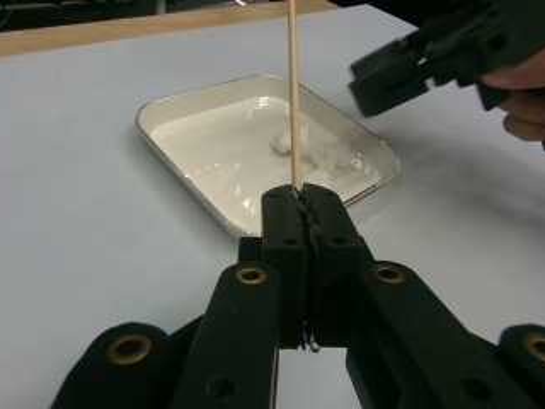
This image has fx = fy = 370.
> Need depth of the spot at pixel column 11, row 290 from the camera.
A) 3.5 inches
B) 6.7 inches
B)
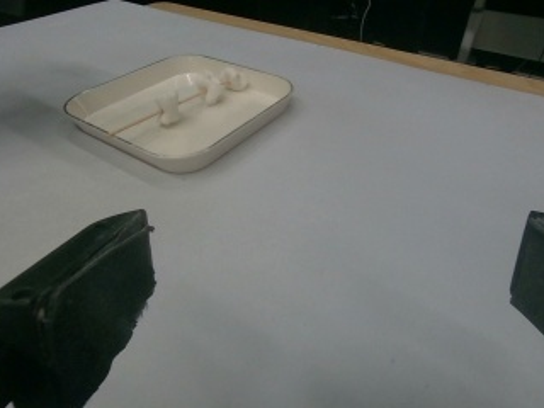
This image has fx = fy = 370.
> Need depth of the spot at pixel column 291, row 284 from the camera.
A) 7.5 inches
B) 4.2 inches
A)
